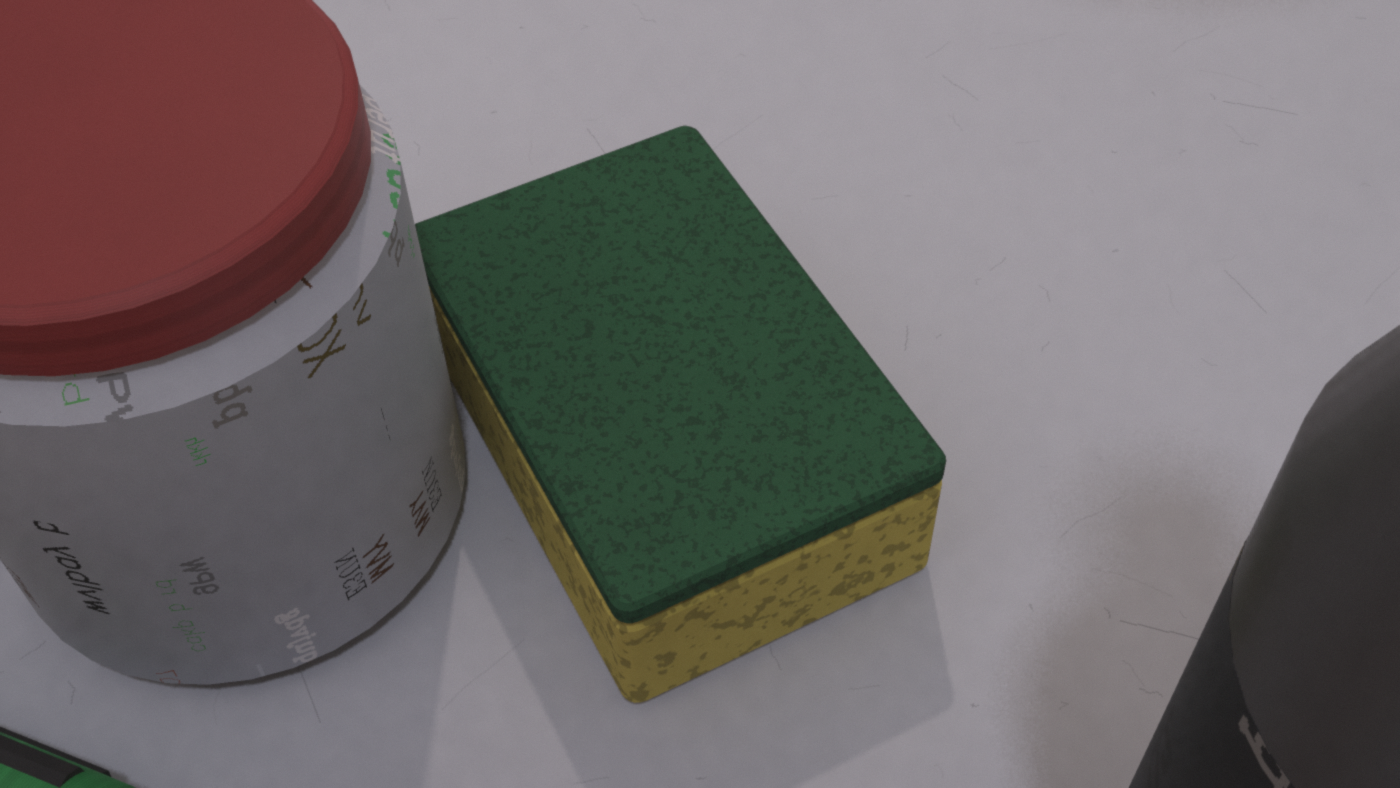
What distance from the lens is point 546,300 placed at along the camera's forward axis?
30.5 cm

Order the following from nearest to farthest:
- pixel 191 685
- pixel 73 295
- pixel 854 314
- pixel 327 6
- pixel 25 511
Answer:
pixel 73 295, pixel 25 511, pixel 191 685, pixel 854 314, pixel 327 6

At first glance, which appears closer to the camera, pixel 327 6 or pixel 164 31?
pixel 164 31

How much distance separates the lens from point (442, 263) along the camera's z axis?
31.1 centimetres

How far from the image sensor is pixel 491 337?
0.983ft

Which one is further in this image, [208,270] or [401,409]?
[401,409]

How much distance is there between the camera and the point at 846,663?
0.296m

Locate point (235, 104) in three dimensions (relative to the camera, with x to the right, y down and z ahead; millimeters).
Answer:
(-70, -44, 239)

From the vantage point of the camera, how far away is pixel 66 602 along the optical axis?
0.896 feet

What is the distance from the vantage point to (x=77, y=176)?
9.05 inches

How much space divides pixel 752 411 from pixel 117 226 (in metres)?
0.115

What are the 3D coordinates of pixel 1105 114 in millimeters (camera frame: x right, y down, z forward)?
(99, -68, 387)

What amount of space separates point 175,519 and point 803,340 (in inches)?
4.60

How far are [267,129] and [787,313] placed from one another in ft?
0.353

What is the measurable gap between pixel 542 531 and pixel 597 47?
15.4cm

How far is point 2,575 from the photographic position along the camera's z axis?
0.311 meters

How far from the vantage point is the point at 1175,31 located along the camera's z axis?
406 millimetres

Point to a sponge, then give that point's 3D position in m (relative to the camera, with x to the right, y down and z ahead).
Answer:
[676, 408], at (-0.004, 0.003, 0.289)
